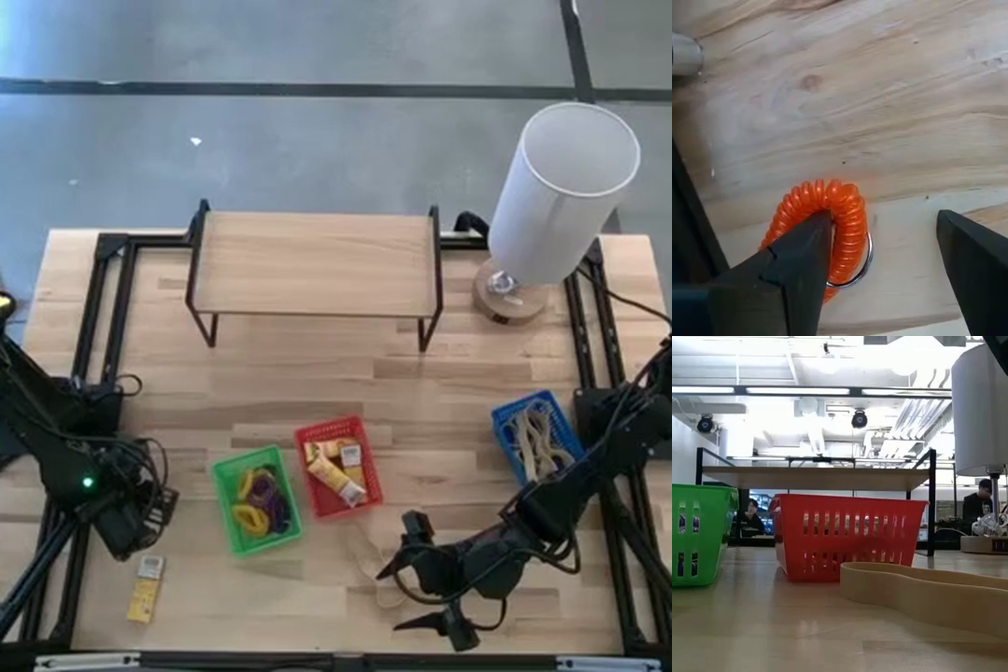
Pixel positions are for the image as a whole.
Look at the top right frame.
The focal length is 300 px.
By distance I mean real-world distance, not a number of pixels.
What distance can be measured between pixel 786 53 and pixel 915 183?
0.06 m

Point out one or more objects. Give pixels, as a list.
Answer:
- orange coil ring [839,224]

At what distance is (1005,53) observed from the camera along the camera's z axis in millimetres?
86

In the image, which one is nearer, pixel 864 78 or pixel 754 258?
pixel 754 258

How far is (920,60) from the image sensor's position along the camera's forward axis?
0.09m

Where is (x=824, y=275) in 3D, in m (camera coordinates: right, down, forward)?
(-0.005, 0.032, 0.091)

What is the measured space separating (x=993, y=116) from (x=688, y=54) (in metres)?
0.10

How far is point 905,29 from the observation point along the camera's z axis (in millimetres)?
88

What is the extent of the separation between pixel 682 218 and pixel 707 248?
14 mm

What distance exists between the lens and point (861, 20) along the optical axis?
89 millimetres

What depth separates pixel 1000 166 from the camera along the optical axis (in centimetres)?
9.4

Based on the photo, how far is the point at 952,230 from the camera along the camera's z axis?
3.48 inches

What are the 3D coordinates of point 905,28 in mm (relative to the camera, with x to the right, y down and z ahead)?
(19, -41, 88)

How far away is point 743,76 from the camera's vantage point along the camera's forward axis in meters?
0.10

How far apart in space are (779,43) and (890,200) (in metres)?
0.06

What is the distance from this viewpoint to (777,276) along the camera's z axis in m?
0.06

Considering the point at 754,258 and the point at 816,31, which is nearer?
the point at 754,258
